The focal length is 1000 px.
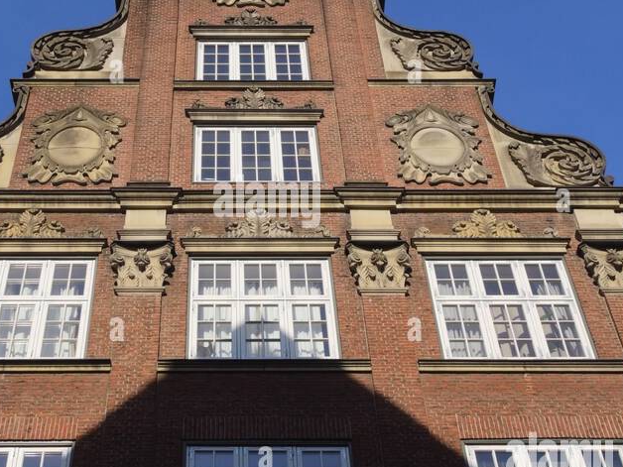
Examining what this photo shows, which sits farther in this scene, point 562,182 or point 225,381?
point 562,182

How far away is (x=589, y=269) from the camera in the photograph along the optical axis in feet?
52.1

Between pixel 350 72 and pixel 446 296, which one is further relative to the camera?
pixel 350 72

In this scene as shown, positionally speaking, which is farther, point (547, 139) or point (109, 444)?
point (547, 139)

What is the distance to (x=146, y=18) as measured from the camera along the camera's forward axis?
20730mm

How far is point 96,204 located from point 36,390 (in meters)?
3.94

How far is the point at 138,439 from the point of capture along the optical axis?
12982 millimetres

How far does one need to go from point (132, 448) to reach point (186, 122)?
729 centimetres

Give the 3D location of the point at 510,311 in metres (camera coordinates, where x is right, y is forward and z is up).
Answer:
(3.02, 15.32, -1.20)

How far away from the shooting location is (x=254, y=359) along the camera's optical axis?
46.2 feet

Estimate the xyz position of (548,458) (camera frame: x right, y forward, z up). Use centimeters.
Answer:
(311, 1324, -297)

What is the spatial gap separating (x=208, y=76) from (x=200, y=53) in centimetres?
80

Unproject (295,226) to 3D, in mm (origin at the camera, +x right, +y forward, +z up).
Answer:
(-273, 16351, 113)

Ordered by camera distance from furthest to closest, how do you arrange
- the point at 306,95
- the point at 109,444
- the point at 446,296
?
the point at 306,95
the point at 446,296
the point at 109,444

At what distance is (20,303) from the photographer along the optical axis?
14.9 meters

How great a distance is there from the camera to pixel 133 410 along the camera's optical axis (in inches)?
524

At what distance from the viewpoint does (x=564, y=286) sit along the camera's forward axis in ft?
51.8

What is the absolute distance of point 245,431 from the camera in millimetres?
13226

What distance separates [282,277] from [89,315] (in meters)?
3.02

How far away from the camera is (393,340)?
47.7ft

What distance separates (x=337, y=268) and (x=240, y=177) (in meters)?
2.85

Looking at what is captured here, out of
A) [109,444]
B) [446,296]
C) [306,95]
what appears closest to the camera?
[109,444]

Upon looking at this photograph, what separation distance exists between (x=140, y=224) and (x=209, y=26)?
6061 mm
